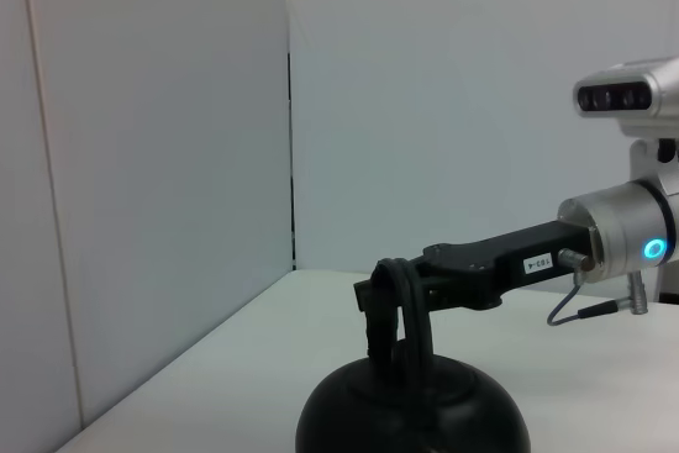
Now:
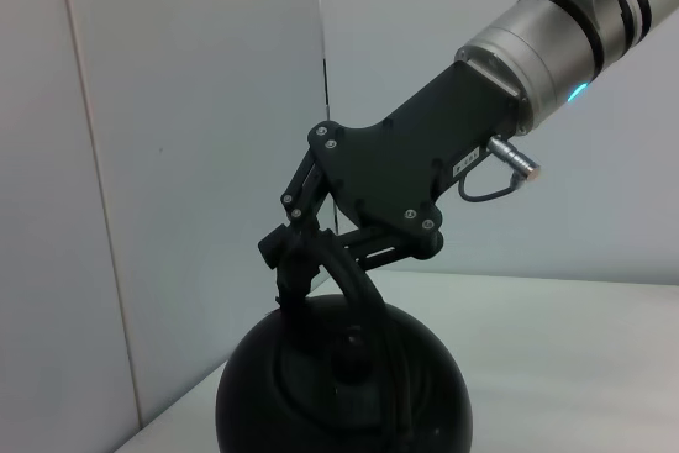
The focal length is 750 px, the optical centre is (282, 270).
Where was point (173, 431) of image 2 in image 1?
[115, 435]
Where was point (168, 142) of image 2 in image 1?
[123, 133]
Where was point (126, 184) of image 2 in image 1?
[77, 174]
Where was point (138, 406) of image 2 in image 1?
[80, 407]
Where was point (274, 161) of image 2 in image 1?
[231, 157]
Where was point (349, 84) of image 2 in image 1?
[311, 83]
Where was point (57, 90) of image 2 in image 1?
[7, 72]
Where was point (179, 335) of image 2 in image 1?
[126, 334]
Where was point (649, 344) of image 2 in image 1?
[597, 361]
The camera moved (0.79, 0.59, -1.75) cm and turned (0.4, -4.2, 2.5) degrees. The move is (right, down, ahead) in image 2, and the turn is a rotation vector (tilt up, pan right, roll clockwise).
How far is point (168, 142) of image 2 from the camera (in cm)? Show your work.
Same point in image 1: (123, 133)
Lens distortion: small
With the camera's turn undone = (123, 133) rotated by (-0.4, 4.2, -2.5) degrees = (174, 146)
Parallax in x = 174 − 168 = 6 px, too small to triangulate
Estimated depth ≈ 61.4 cm
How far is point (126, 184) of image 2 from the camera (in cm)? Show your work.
Same point in image 1: (77, 174)
Lens distortion: small
With the camera's turn undone = (77, 174) rotated by (-0.4, 4.2, -2.5) degrees = (131, 189)
Parallax in x = 131 − 126 = 5 px, too small to triangulate
Estimated depth ≈ 57.3 cm
